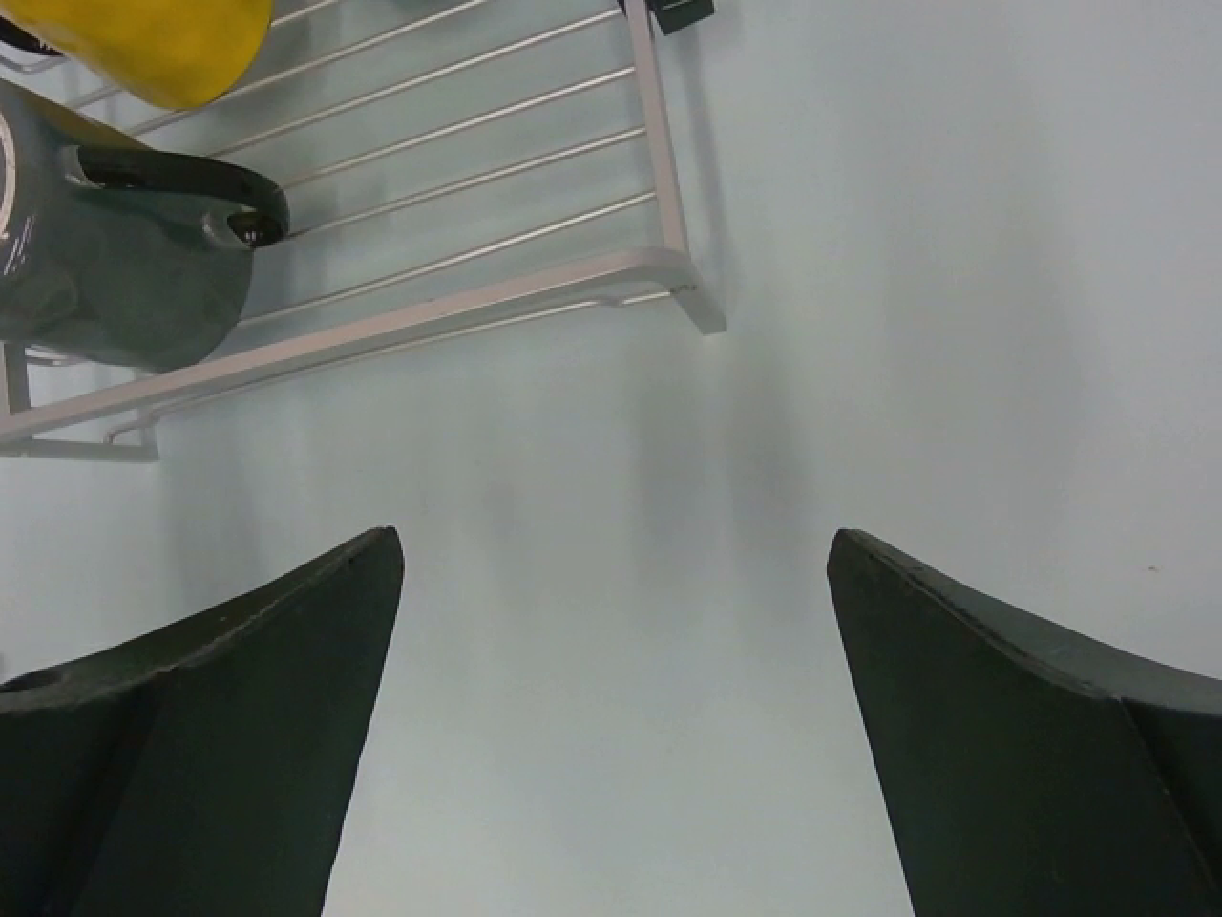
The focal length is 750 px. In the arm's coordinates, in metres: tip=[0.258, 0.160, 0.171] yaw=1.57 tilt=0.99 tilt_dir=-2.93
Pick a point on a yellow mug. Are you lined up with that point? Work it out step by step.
Yellow mug: pixel (176, 52)
Where the gripper would land if lowered straight down: (742, 530)
Offset right in the image: about -0.203 m
Offset up in the image: about 0.189 m
Image right, in the arm's axes = (cos(yaw), sin(yaw)) = (cos(1.57), sin(1.57)) = (0.001, 1.000)
Image up, in the arm's axes = (-sin(yaw), cos(yaw)) = (-1.000, 0.001)
Move = offset right * image right + offset up * image up = -0.203 * (0.001, 1.000) + 0.189 * (-1.000, 0.001) = (-0.189, -0.203) m
Goal = tip + move = (0.258, 0.160) + (-0.189, -0.203) = (0.069, -0.043) m
Distance to move = sqrt((-0.189)^2 + (-0.203)^2) = 0.277 m
Lined up (within 0.02 m)? 0.277 >= 0.02, so no
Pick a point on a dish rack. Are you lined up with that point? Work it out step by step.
Dish rack: pixel (417, 125)
Where the gripper would land if lowered straight down: (742, 530)
Offset right in the image: about -0.142 m
Offset up in the image: about 0.185 m
Image right, in the arm's axes = (cos(yaw), sin(yaw)) = (cos(1.57), sin(1.57)) = (0.001, 1.000)
Image up, in the arm's axes = (-sin(yaw), cos(yaw)) = (-1.000, 0.001)
Move = offset right * image right + offset up * image up = -0.142 * (0.001, 1.000) + 0.185 * (-1.000, 0.001) = (-0.185, -0.142) m
Goal = tip + move = (0.258, 0.160) + (-0.185, -0.142) = (0.073, 0.018) m
Distance to move = sqrt((-0.185)^2 + (-0.142)^2) = 0.233 m
Lined up (within 0.02 m)? 0.233 >= 0.02, so no
